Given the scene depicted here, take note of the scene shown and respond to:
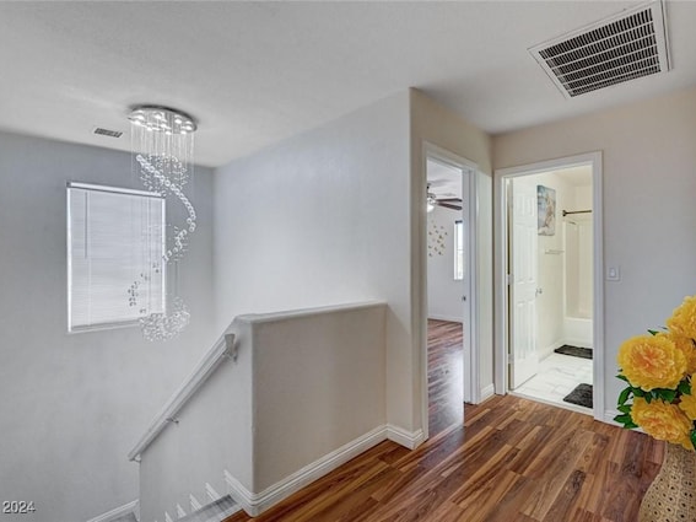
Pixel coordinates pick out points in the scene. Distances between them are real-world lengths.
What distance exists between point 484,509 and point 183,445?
2.06 metres

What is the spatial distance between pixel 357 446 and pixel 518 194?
2.83 metres

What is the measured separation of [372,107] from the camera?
2785 mm

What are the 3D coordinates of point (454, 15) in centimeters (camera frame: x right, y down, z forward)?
(54, -123, 178)

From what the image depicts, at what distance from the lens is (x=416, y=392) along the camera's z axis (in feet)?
8.40

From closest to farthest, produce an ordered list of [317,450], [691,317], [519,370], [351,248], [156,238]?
[691,317] → [317,450] → [351,248] → [519,370] → [156,238]

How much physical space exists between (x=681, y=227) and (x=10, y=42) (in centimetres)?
441

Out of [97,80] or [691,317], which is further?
[97,80]

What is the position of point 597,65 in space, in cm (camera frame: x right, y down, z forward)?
(155, -121, 218)

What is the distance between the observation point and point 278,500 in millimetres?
2047

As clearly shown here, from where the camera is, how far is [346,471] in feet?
7.58

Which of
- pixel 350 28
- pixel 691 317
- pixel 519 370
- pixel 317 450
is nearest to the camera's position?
pixel 691 317

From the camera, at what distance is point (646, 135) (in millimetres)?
2654

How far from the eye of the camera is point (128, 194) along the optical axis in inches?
165

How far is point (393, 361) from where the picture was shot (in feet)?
8.72

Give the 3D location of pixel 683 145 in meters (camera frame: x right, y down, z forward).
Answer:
(2.41, -0.83, 2.51)

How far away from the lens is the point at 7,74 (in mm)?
2380

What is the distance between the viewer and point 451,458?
2.39 m

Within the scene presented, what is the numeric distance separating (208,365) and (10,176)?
9.90 ft

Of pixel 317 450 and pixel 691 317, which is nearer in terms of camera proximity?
pixel 691 317

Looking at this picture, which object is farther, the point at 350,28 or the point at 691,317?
the point at 350,28

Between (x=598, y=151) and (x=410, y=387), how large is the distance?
7.94 feet

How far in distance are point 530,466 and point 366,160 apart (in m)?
2.42
